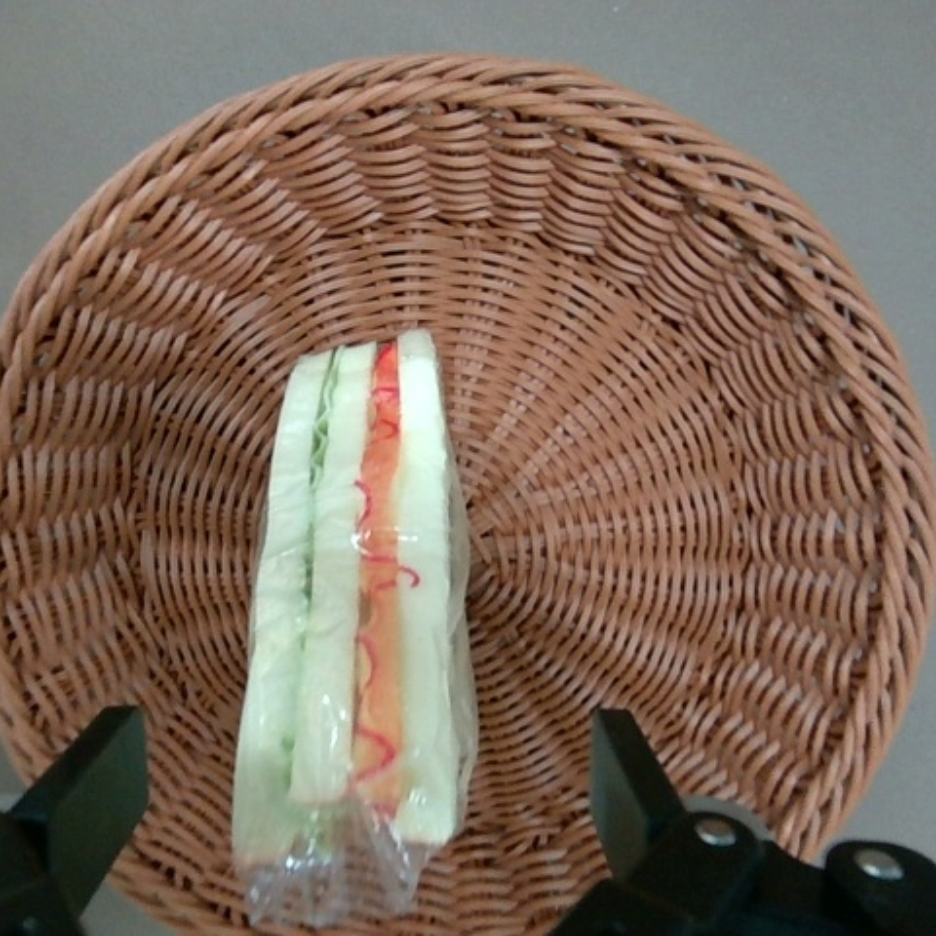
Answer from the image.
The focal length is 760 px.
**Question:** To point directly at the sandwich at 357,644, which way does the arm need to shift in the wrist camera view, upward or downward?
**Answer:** up

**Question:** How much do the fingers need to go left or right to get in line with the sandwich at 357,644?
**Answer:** left by 5mm

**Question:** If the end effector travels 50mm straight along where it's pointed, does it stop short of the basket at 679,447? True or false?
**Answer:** true

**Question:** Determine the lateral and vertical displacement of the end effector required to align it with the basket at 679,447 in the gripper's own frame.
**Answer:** right by 97mm, up by 47mm

